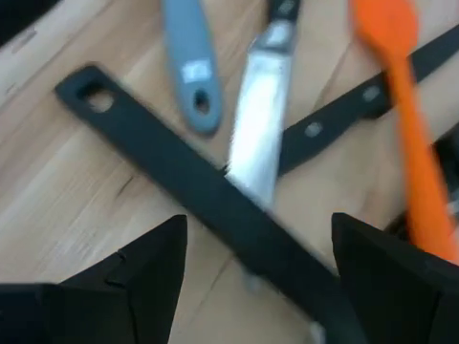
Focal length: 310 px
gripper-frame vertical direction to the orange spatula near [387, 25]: up
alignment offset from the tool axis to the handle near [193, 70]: 0.03 meters to the left, then 0.05 meters up
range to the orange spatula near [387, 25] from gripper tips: 0.15 meters
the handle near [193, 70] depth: 0.14 meters
